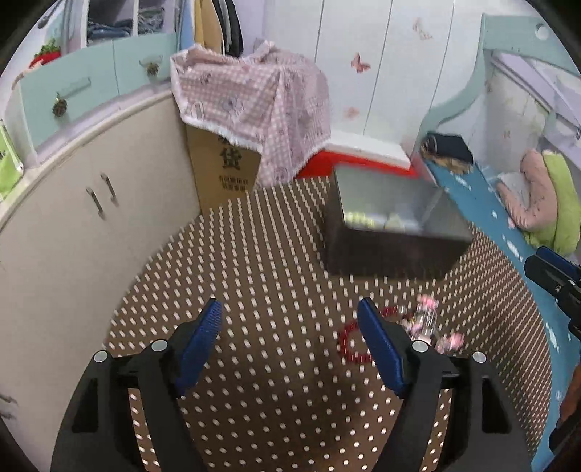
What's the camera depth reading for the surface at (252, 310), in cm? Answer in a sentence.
From the lens, the surface at (252, 310) is about 18.5 centimetres away.

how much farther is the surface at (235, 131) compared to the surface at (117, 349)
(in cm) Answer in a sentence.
Depth-wise, the surface at (235, 131) exceeds the surface at (117, 349) by 57.6 centimetres.

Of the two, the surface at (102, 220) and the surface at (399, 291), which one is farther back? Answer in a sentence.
Between the surface at (102, 220) and the surface at (399, 291), the object deeper in the scene is the surface at (102, 220).

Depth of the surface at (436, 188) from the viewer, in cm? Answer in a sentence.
From the viewpoint of this photo, the surface at (436, 188) is 22.7 centimetres away.

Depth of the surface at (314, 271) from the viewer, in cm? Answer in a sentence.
Along the camera's viewing axis, the surface at (314, 271) is 21.7 centimetres out.

